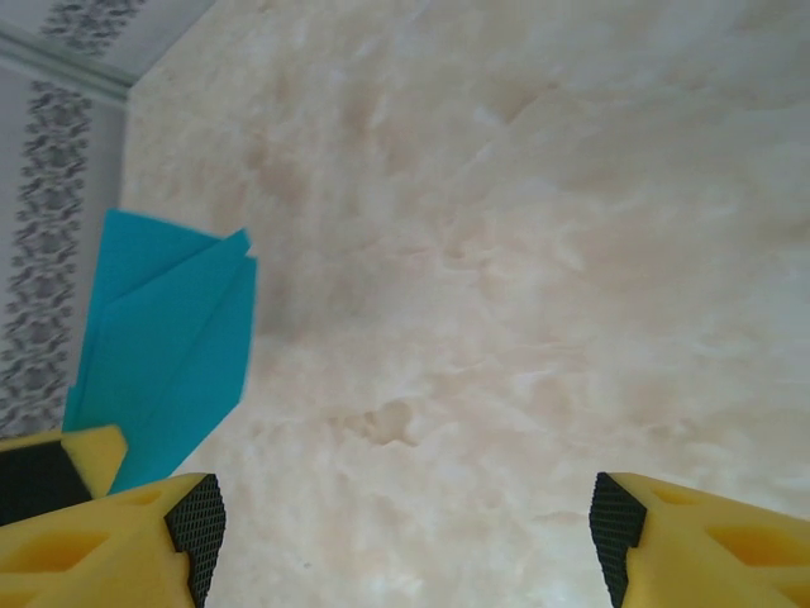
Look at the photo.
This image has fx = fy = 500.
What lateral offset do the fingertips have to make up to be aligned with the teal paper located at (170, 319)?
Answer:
4.9 in left
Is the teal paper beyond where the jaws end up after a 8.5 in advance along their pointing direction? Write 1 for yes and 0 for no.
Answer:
0
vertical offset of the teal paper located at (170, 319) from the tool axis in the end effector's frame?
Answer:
1.9 in down
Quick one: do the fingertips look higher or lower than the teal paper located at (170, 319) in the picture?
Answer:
lower
